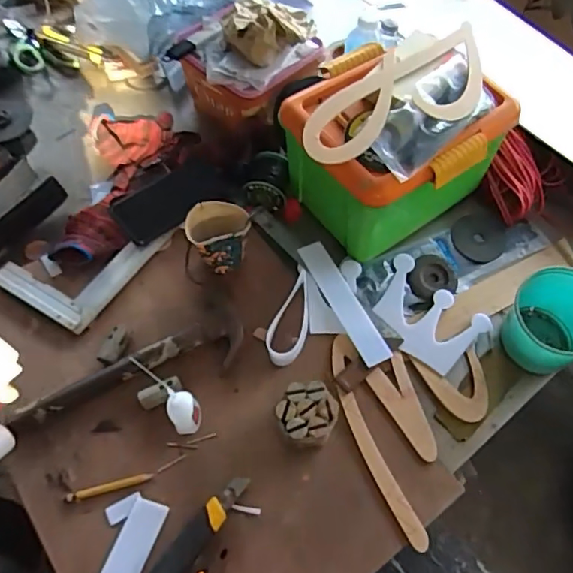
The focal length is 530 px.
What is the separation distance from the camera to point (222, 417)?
2.245 ft

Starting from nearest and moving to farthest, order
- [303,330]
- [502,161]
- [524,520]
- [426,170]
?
[426,170]
[303,330]
[502,161]
[524,520]

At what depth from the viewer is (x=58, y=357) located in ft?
2.378

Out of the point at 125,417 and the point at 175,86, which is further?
the point at 175,86

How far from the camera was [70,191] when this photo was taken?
0.885 metres

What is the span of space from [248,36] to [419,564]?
2.711 feet

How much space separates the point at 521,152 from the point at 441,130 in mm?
251

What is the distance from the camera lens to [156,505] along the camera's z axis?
0.638 metres

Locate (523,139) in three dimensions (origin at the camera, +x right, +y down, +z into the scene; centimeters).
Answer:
(39.8, -24.7, 85.1)

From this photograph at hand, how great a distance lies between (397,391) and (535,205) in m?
0.402

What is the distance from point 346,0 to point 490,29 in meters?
0.322

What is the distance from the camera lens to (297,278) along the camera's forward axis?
0.772 metres

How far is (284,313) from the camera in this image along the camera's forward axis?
74.6 centimetres

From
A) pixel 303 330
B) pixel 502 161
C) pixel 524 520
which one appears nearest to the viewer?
pixel 303 330

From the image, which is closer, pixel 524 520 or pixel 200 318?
pixel 200 318

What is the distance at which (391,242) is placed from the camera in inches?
32.68

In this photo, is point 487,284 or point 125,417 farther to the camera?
point 487,284

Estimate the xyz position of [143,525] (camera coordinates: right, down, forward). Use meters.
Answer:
(-0.158, 0.269, 0.630)

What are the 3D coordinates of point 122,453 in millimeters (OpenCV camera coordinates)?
(-193, 200, 671)

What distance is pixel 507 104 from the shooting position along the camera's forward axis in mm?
722

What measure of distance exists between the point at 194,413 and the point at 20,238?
39.2cm

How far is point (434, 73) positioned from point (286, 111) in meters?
0.206

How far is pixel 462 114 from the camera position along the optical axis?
663 millimetres
